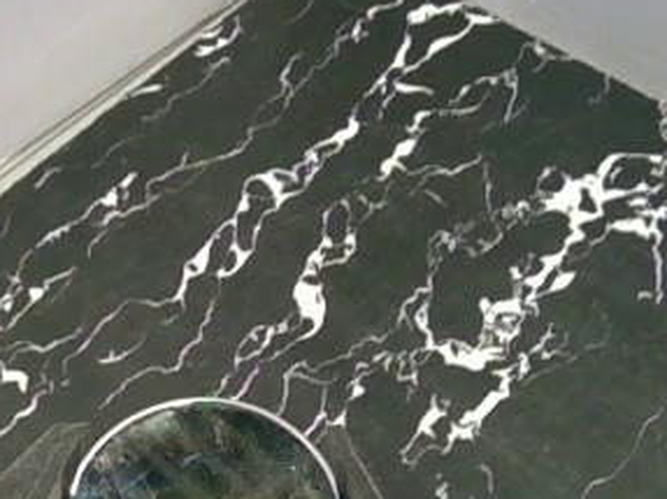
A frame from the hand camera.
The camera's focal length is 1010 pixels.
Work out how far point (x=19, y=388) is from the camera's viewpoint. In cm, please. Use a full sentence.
Looking through the camera, point (x=19, y=388) is about 47.8 cm away.
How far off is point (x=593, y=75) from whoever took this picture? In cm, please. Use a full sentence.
The camera sees point (x=593, y=75) at a depth of 61.1 cm.
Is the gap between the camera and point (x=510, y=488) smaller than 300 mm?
no
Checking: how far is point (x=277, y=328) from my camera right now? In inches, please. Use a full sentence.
Point (x=277, y=328) sits 19.8 in from the camera.
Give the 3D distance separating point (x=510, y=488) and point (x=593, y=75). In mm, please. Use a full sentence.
Between point (x=510, y=488) and point (x=593, y=75), the distance is 269 mm.
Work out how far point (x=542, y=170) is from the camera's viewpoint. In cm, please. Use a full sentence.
Looking through the camera, point (x=542, y=170) is about 56.7 cm away.
